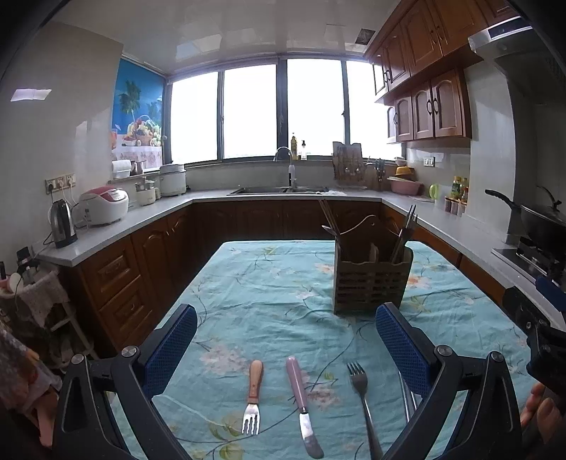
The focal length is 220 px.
Query: Can the camera see the table right now? (yes/no)
Result: yes
Query: How far away does the wooden-handled fork sit from the point where this was shot? (Unit: metres)
Don't guess: give 'NOT_FOUND' if it isn't shown.
Result: about 0.232 m
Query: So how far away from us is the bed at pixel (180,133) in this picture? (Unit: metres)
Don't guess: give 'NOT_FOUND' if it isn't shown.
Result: NOT_FOUND
Query: Find the brown slatted utensil caddy and give the pixel. Don't guess: give 'NOT_FOUND' if it isn't shown.
Result: (371,283)
Query: please estimate depth for the steel fork at pixel (363,400)
(Unit: metres)
Don't guess: give 'NOT_FOUND' if it isn't shown.
Result: about 0.213 m
